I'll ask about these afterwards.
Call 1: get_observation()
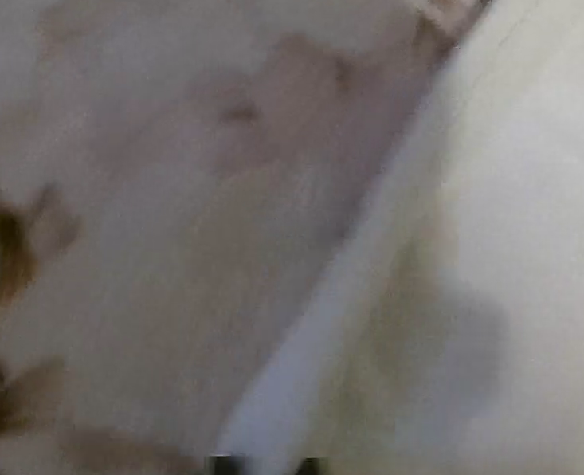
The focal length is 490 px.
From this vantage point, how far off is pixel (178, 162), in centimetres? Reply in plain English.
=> Looking through the camera, pixel (178, 162) is about 11.9 cm away.
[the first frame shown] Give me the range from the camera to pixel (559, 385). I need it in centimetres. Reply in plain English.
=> Relative to the camera, pixel (559, 385) sits at a depth of 12.5 cm.
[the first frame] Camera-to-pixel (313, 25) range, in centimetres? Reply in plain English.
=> The camera sees pixel (313, 25) at a depth of 12.3 cm.
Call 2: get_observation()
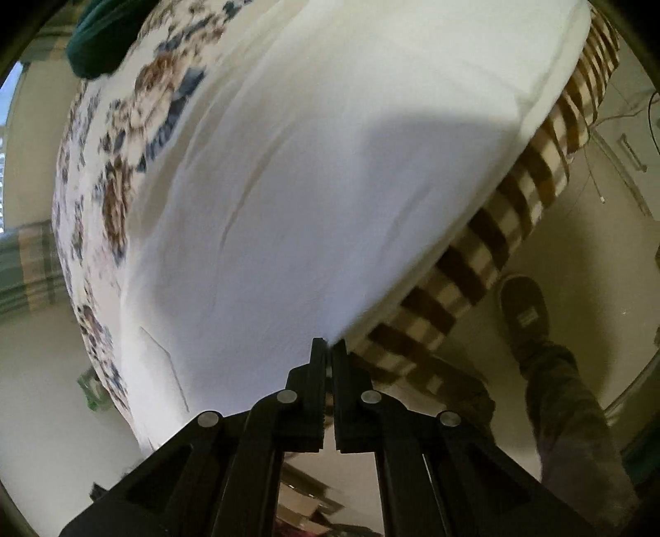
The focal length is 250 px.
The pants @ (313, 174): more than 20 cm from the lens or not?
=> Nope.
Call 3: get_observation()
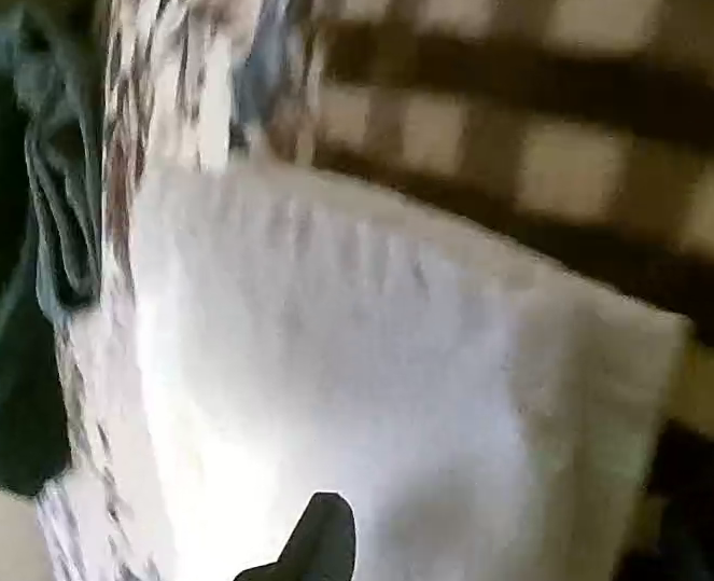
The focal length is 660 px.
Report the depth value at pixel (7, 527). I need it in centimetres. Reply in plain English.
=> From the viewpoint of this photo, pixel (7, 527) is 196.9 cm away.
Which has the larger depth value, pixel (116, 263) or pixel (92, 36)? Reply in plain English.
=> Comparing pixel (92, 36) and pixel (116, 263), the more distant object is pixel (92, 36).
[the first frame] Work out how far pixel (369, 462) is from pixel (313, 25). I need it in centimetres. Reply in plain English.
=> Measured point to point, pixel (369, 462) and pixel (313, 25) are 11.5 cm apart.
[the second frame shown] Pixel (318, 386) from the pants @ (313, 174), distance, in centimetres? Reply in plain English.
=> distance from pixel (318, 386) to the pants @ (313, 174) is roughly 10.3 cm
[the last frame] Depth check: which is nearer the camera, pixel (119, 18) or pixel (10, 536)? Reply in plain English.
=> For pixel (119, 18) versus pixel (10, 536), closer to the camera is pixel (119, 18).
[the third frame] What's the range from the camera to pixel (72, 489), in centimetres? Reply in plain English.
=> Looking through the camera, pixel (72, 489) is about 89.6 cm away.
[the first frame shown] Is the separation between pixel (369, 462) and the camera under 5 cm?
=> Nope.
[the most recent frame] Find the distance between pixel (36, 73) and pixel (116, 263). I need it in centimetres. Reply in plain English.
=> The real-world distance between pixel (36, 73) and pixel (116, 263) is approximately 20.6 cm.
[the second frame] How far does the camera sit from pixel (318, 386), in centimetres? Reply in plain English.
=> Pixel (318, 386) has a depth from the camera of 8.3 cm.
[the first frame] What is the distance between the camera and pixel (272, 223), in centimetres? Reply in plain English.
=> The camera is separated from pixel (272, 223) by 11.9 cm.
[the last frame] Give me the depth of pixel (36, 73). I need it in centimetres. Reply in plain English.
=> Along the camera's viewing axis, pixel (36, 73) is 50.9 cm out.
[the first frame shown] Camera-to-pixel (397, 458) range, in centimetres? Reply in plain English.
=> As far as I can tell, pixel (397, 458) is 11.9 cm from the camera.
